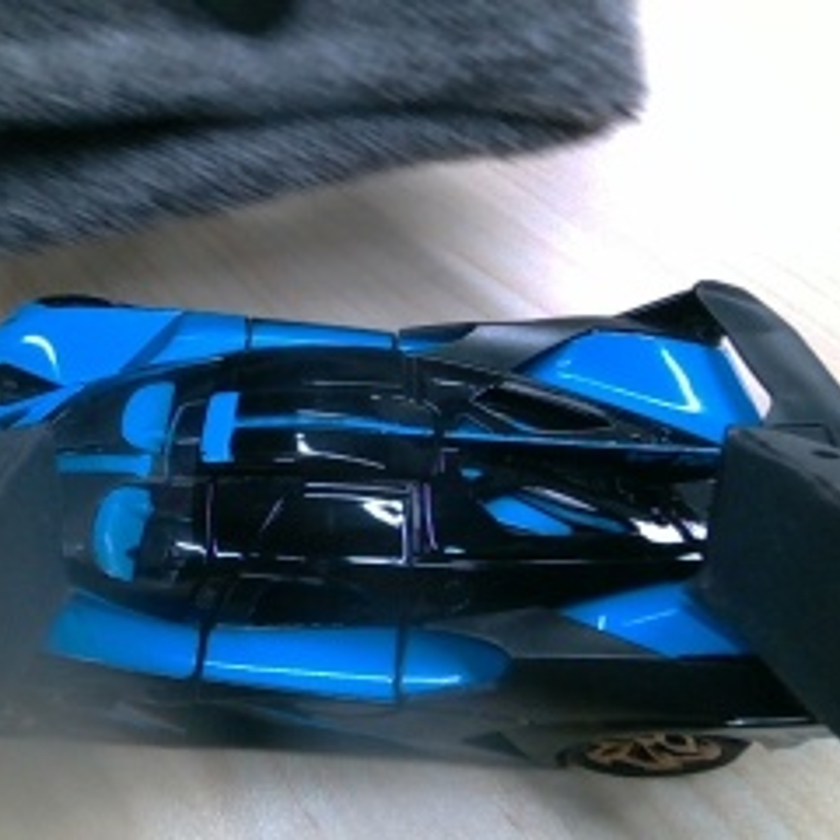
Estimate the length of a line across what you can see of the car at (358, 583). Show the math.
Actual size ≈ 6.0 cm
Edges: (353, 331), (362, 740)
Size in pixels = √((362 - 353)² + (740 - 331)²) = 409 px
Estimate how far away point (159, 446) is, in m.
0.109
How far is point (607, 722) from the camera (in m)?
0.088
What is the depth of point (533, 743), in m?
0.096
